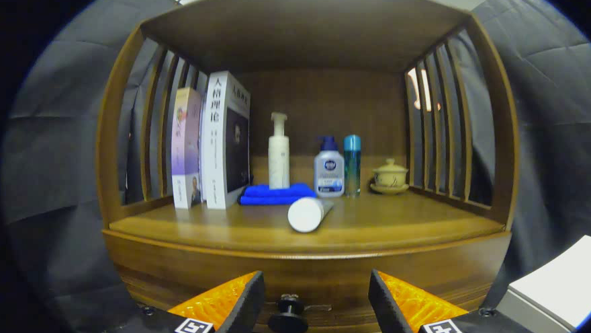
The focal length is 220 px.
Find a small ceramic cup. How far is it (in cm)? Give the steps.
Pixel: (390, 175)
Endpoints: (374, 170), (406, 176)
Apparent span = √((406 - 374)² + (176 - 170)²) = 33 px
Physical span ≈ 7.1 cm
Depth = focal length × physical span / apparent span = 220 × 7.1 / 33 = 47.3 cm
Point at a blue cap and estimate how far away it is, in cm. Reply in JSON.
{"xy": [352, 141], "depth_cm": 43.0}
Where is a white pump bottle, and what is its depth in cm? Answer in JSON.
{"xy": [280, 146], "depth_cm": 42.2}
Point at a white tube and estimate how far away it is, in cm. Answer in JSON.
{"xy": [307, 212], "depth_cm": 23.2}
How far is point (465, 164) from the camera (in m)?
0.31
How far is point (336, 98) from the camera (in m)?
0.51
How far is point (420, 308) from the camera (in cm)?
8.9
